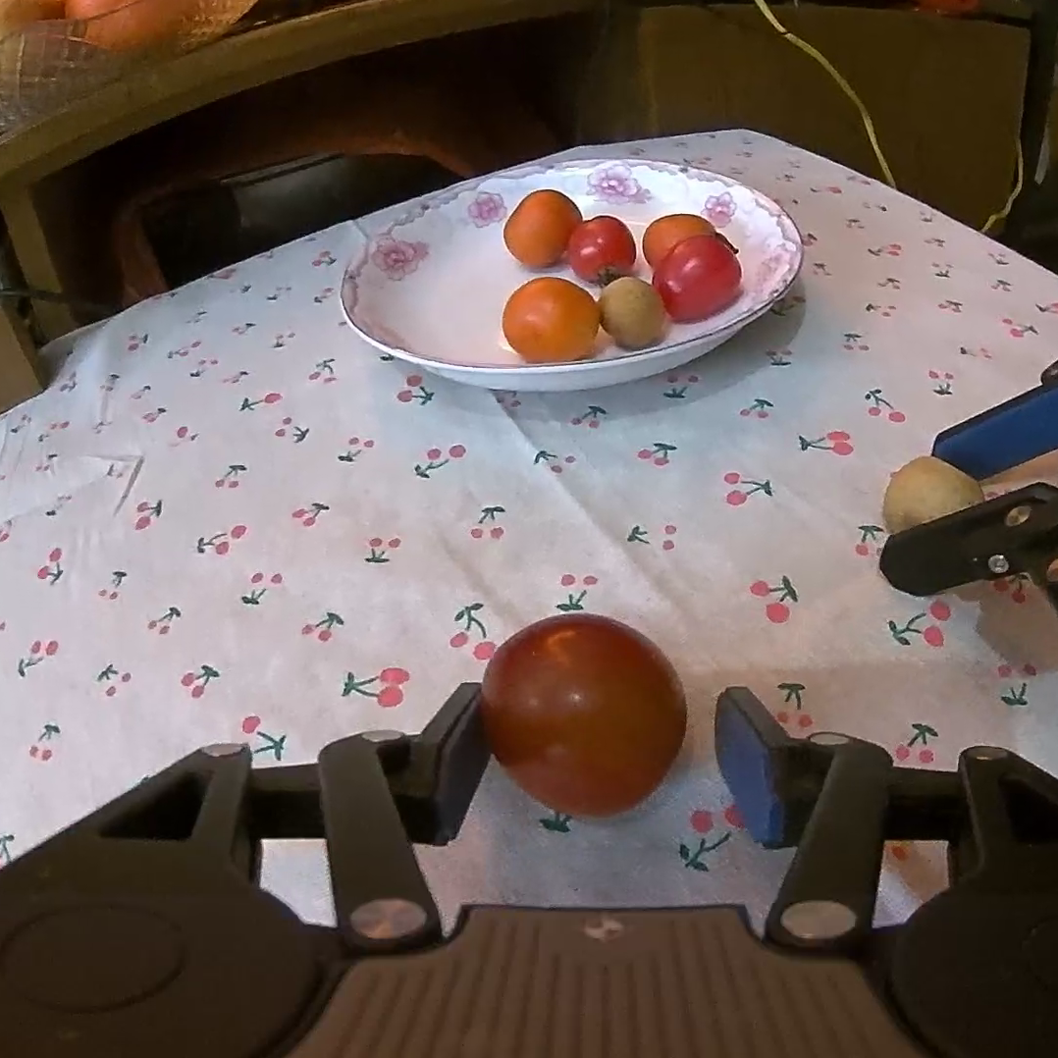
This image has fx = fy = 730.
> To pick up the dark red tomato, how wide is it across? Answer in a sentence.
The true width of the dark red tomato is 4.0 cm.
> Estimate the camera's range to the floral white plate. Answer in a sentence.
From the viewpoint of this photo, the floral white plate is 28.7 cm away.
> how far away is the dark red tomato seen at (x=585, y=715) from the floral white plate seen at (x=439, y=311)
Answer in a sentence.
The floral white plate and the dark red tomato are 21.1 cm apart.
